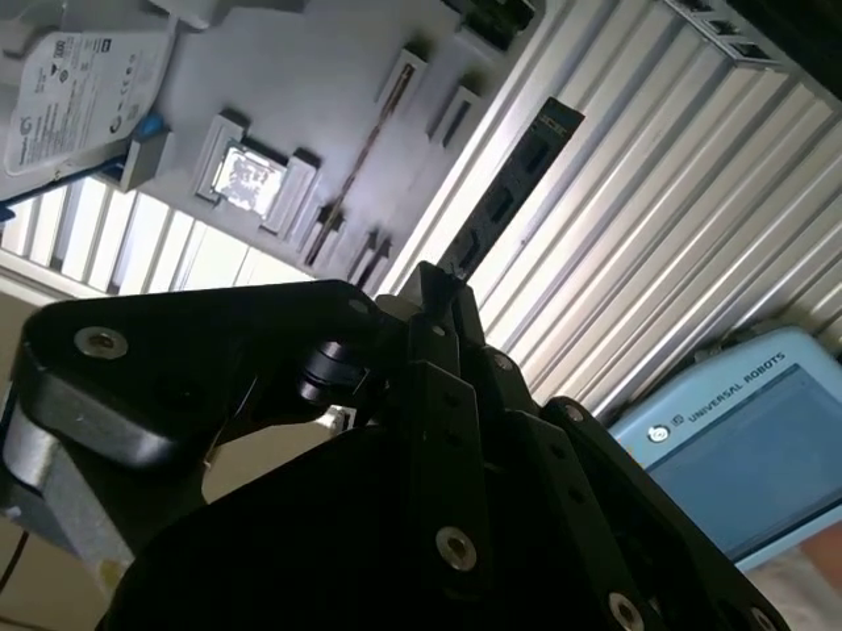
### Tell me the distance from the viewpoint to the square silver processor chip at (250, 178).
About 313 mm

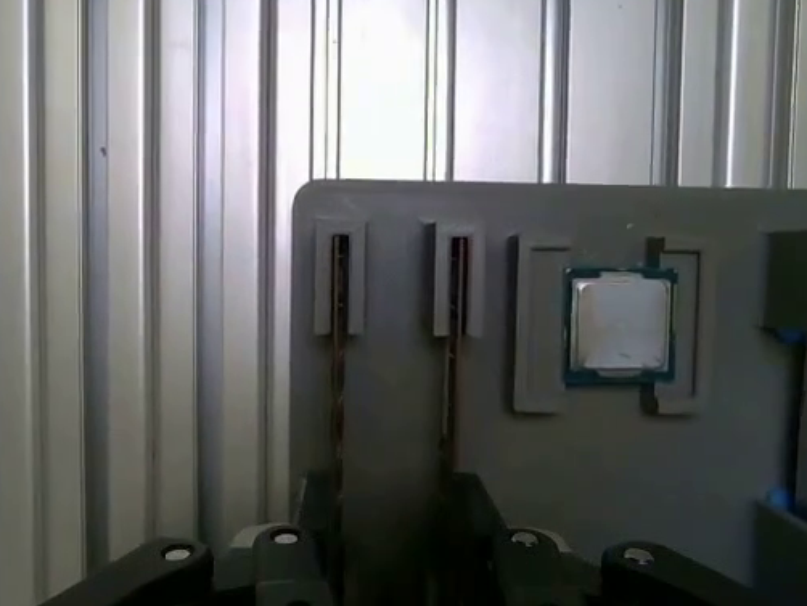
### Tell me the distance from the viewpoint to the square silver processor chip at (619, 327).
About 201 mm

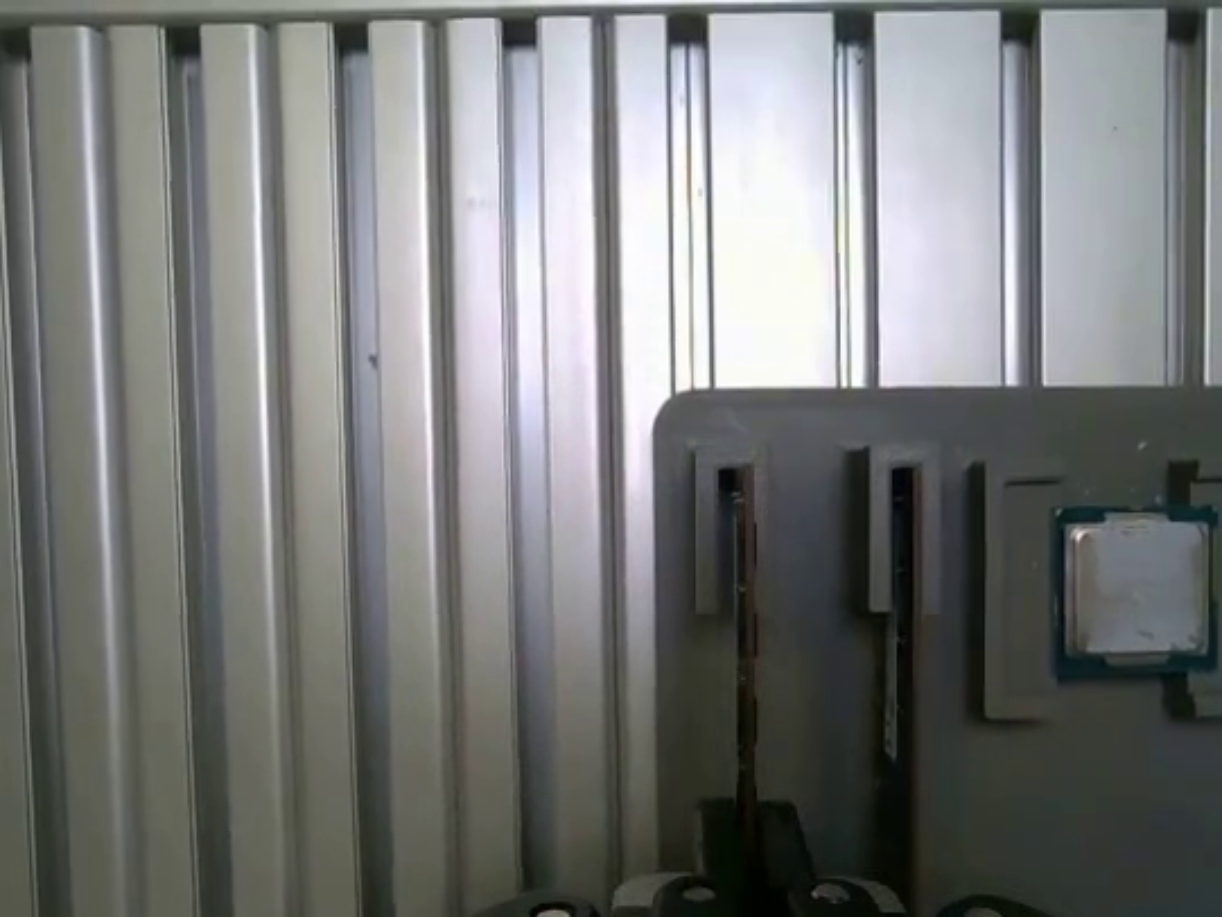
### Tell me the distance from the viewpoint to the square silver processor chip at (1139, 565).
About 193 mm

